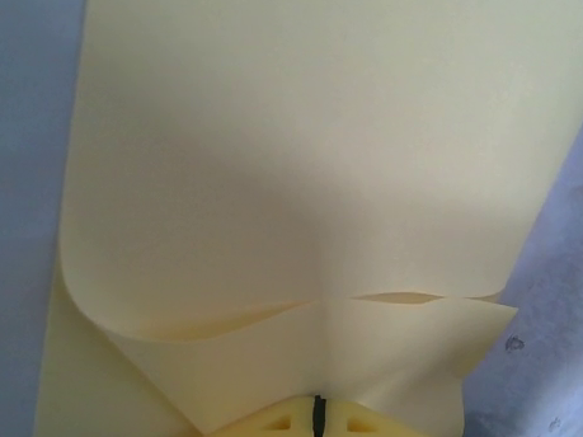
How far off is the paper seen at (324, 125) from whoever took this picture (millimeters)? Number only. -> 69
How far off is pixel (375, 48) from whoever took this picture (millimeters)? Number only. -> 69
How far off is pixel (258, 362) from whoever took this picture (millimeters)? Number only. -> 79
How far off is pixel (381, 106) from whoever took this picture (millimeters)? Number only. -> 74
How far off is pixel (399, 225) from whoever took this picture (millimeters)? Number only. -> 86
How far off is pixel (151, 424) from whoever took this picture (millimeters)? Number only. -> 72
